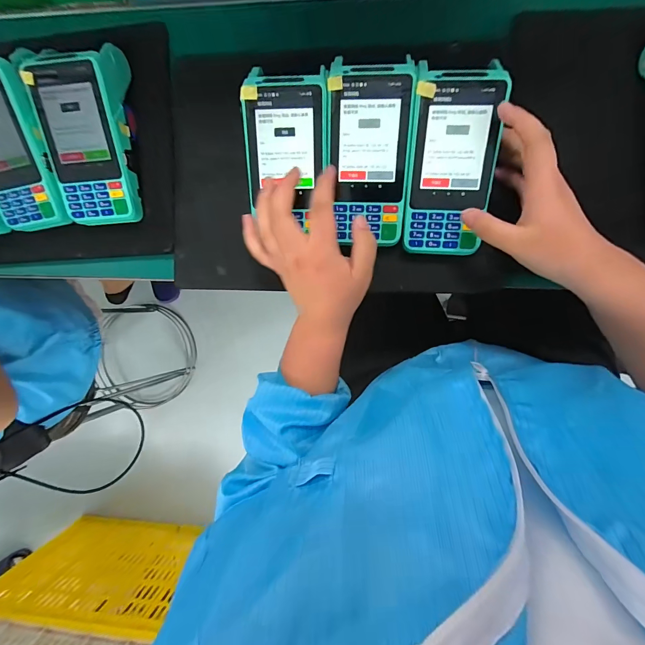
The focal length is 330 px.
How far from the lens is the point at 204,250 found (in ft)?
1.210

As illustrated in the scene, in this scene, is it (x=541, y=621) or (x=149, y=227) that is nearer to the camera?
(x=541, y=621)

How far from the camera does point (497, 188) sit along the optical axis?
32.4 centimetres

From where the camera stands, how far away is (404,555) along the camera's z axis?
158 millimetres

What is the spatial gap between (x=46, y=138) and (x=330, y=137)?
28.2cm

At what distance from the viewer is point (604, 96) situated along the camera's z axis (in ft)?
1.071

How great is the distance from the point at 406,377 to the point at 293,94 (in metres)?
0.272

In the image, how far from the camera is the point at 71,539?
1.136m

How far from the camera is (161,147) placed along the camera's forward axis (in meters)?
0.361

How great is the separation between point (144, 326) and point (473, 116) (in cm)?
121.7

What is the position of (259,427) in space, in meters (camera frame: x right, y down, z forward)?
(-0.062, 0.104, 0.328)

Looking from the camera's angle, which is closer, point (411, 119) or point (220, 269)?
point (411, 119)

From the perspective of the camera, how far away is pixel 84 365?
597 mm

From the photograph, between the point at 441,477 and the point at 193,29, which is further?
the point at 193,29

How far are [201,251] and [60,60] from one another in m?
0.204

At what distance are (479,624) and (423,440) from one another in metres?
0.097

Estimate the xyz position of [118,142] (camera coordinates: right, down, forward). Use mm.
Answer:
(-203, -180, 332)

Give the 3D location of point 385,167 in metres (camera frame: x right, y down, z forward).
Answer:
(0.058, -0.142, 0.305)

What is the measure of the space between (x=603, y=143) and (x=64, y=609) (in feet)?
4.878

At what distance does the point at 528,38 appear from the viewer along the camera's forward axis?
33.2cm

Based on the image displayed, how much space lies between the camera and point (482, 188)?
0.299 metres

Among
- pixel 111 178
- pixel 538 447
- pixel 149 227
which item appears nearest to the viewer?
pixel 538 447

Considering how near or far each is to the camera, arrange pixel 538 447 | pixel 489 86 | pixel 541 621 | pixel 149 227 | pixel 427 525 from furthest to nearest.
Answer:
pixel 149 227 > pixel 489 86 > pixel 538 447 > pixel 427 525 > pixel 541 621
